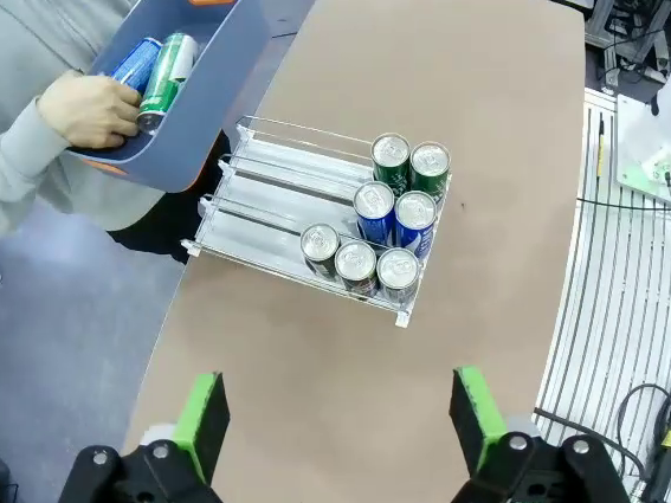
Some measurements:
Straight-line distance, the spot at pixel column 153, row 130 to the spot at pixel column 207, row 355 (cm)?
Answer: 35.9cm.
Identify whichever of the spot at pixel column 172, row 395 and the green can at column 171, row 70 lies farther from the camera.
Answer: The spot at pixel column 172, row 395.
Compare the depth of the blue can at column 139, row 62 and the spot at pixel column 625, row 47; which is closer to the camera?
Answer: The blue can at column 139, row 62.
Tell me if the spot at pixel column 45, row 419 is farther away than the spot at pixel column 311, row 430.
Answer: Yes.
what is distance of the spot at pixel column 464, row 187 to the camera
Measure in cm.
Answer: 66.4cm.
